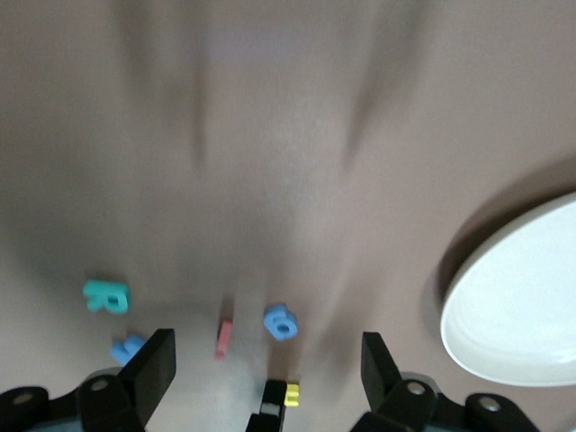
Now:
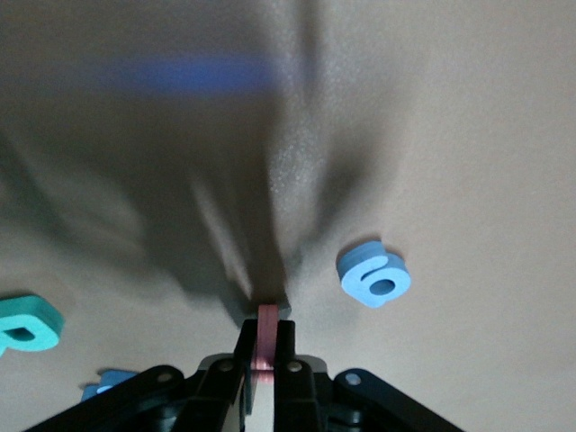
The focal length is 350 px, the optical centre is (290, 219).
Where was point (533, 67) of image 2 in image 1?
[347, 257]
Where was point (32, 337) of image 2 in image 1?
[116, 304]
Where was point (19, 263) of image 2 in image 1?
[131, 270]
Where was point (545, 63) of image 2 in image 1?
[351, 256]
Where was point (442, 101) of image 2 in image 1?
[313, 258]
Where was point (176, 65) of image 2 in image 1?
[222, 226]
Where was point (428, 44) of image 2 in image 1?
[308, 241]
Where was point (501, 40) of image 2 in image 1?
[334, 246]
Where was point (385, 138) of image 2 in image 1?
[291, 265]
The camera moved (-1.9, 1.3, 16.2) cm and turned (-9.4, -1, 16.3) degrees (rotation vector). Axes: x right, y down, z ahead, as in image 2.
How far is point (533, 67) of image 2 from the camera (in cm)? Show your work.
In image 1: (347, 257)
Lens distortion: small
Without the rotation = (347, 257) rotated by (9.4, 1, -16.3) degrees = (353, 182)
Parallax in x = 353 - 533 = -180 px
Pixels from centre = 353 - 290 = 63 px
Depth = (focal length * move right - pixels from centre * move ahead) / parallax = (350 * (-1.9) - 63 * 16.2) / (-180) = (-665 - 1020.6) / (-180) = -1685.6 / (-180) = 9.4 cm
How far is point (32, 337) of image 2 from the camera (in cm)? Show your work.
In image 1: (116, 304)
Lens distortion: small
Without the rotation = (116, 304) rotated by (9.4, 1, -16.3) degrees = (151, 287)
Parallax in x = 151 - 32 = 119 px
Pixels from centre = 151 - 290 = -139 px
Depth = (focal length * move right - pixels from centre * move ahead) / parallax = (350 * (-1.9) - (-139) * 16.2) / 119 = (-665 - (-2251.8)) / 119 = 1586.8 / 119 = 13.3 cm
